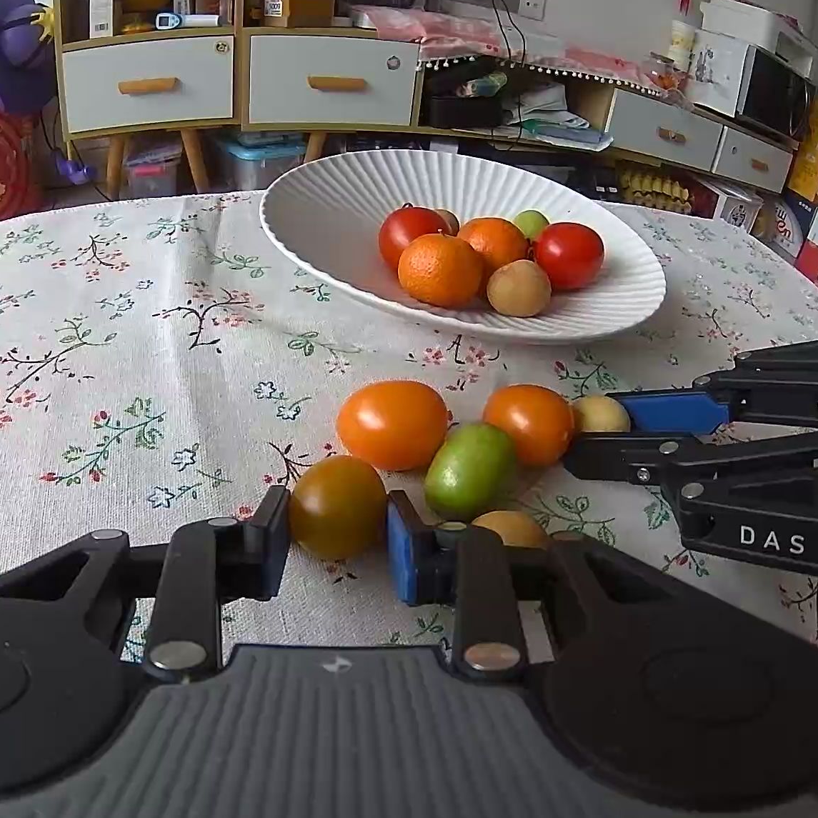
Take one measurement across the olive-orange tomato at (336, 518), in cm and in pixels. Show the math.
Actual span ~ 3.0 cm
Endpoints: (333, 562), (342, 455)
Apparent span = sqrt((342 - 333)**2 + (562 - 455)**2) = 107 px
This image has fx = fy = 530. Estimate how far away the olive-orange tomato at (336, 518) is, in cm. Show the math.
Depth = focal length * actual span / apparent span = 530 * 3.0 / 107 = 14.9 cm
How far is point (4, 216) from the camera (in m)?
1.031
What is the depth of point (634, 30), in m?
1.174
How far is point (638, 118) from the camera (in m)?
1.115
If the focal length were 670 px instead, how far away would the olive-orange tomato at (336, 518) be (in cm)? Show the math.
Depth = focal length * actual span / apparent span = 670 * 3.0 / 107 = 18.8 cm
